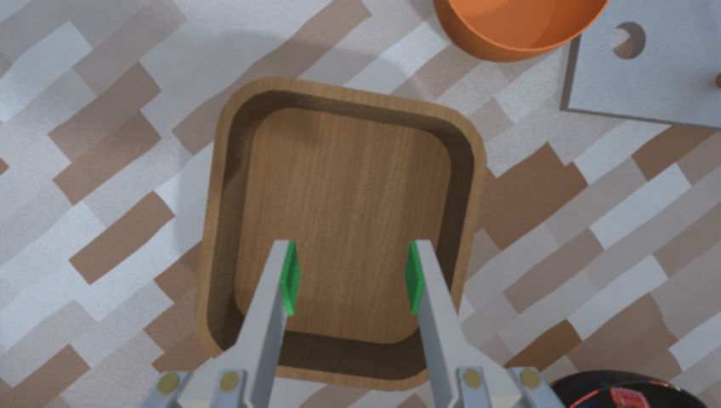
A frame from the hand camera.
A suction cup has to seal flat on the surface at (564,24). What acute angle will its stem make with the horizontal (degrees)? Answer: 22
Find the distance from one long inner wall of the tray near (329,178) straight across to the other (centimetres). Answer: 13.5
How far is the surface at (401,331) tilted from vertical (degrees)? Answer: 90
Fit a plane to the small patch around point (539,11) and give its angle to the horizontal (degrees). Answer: 0
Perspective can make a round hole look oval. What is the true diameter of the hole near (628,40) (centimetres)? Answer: 2.4
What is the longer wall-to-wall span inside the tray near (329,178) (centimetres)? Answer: 15.3
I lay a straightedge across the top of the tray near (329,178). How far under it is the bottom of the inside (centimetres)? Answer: 3.8
